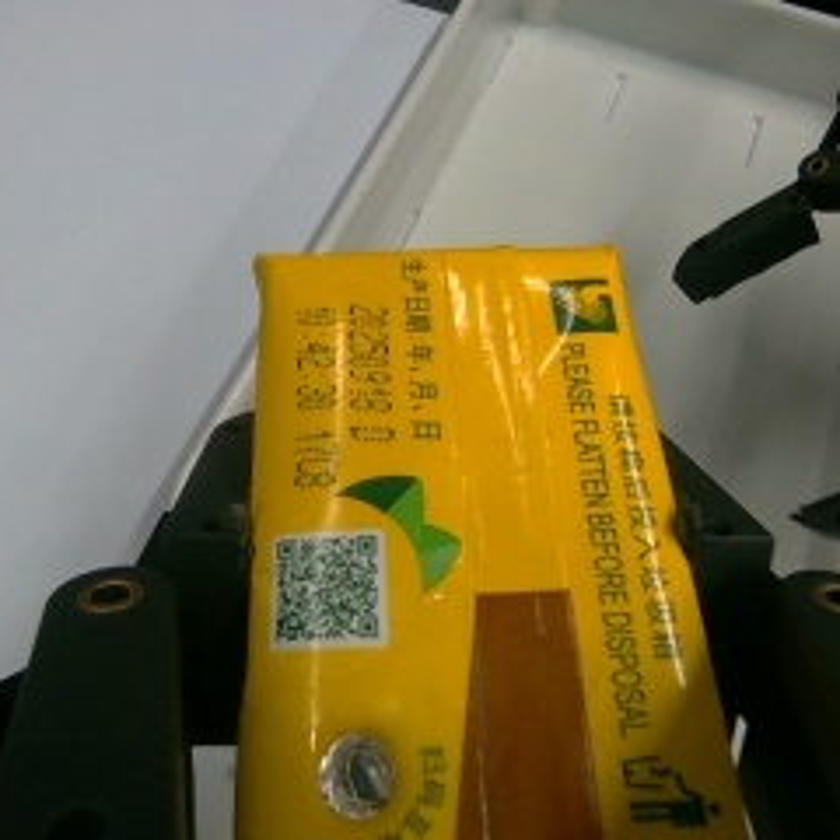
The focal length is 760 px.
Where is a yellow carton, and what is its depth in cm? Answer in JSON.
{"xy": [484, 705], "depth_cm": 7.1}
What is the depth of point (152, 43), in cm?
35.3
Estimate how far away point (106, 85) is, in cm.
34.0
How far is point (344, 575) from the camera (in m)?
0.076
